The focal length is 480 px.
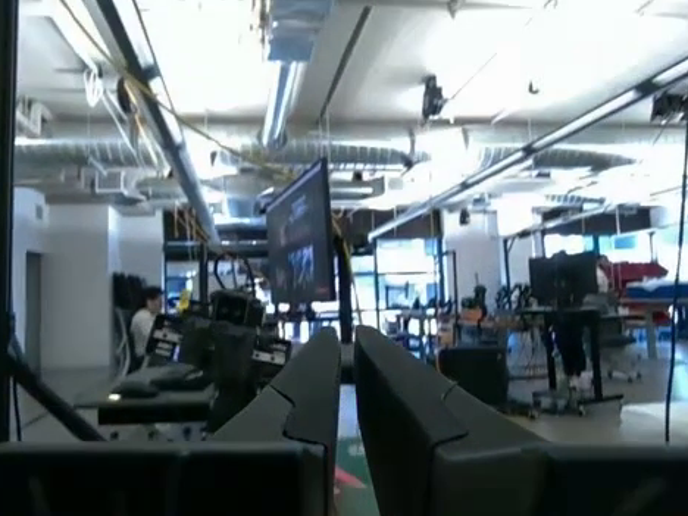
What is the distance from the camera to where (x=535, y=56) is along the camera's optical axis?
3.824 m

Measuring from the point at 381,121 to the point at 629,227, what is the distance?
319.1 cm

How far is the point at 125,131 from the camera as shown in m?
4.060

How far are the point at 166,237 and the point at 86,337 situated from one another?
58.01 inches

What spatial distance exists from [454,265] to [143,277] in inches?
140.88

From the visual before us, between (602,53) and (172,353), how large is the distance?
428.2cm

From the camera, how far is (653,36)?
12.053ft

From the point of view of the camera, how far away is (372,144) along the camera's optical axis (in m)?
4.689

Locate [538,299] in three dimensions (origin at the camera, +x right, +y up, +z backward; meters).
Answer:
(1.872, -0.400, -4.765)

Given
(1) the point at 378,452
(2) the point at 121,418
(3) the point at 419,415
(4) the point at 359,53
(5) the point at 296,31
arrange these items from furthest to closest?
1. (4) the point at 359,53
2. (5) the point at 296,31
3. (2) the point at 121,418
4. (1) the point at 378,452
5. (3) the point at 419,415

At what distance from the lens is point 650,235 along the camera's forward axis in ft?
18.541

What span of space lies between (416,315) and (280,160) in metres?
2.306

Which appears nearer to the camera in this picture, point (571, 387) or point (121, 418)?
point (121, 418)

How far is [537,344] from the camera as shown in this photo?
17.296ft

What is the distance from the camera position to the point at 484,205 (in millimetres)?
5722

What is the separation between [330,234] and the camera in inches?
47.49

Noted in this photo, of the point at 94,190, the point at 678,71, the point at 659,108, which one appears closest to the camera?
the point at 678,71

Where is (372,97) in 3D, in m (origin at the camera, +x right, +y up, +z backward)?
(0.245, 1.426, -4.279)

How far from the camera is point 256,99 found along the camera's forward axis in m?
4.033

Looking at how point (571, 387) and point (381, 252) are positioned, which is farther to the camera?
point (381, 252)

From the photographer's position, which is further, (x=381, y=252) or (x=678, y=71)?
(x=381, y=252)

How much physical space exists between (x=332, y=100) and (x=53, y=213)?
363.5 centimetres

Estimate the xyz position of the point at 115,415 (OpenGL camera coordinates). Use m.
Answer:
(-0.564, -0.388, -1.124)
